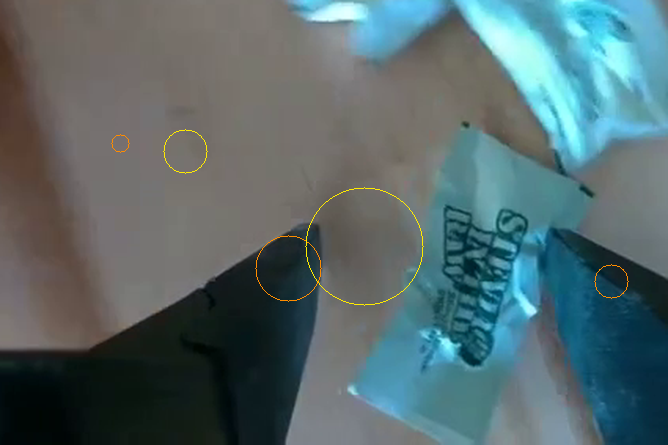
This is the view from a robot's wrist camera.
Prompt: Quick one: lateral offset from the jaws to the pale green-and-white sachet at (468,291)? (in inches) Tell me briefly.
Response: That's 0.2 inches right.

